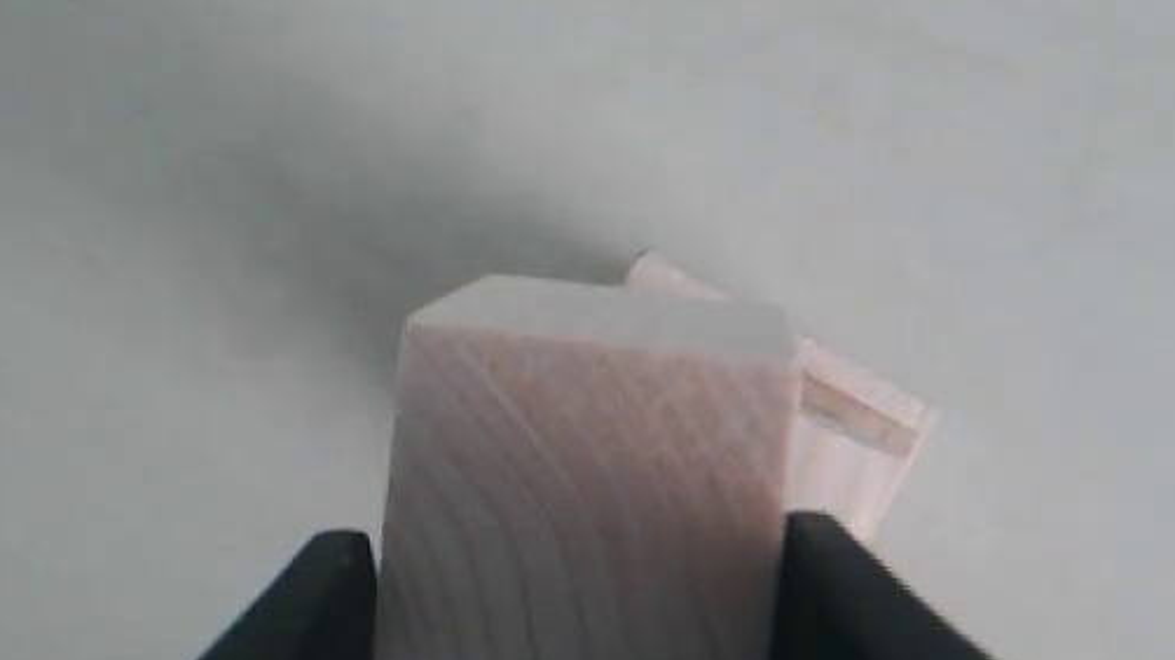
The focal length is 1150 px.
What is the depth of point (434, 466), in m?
0.12
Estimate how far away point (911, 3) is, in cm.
35.4
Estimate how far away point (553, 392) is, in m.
0.11
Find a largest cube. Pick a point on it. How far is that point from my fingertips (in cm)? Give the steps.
Where the fingertips would meet: at (565, 614), depth ≈ 12.0 cm
Largest cube: at (583, 523), depth ≈ 11.2 cm
Ahead = object depth - fingertip depth = 11.2 - 12.0 = -0.8 cm
Right of the fingertips ≈ 0.2 cm
Down from the fingertips ≈ -1.1 cm
Straight-line distance = √(ahead² + right² + down²) = √((-0.8)² + 0.2² + (-1.1)²) = 1.4 cm
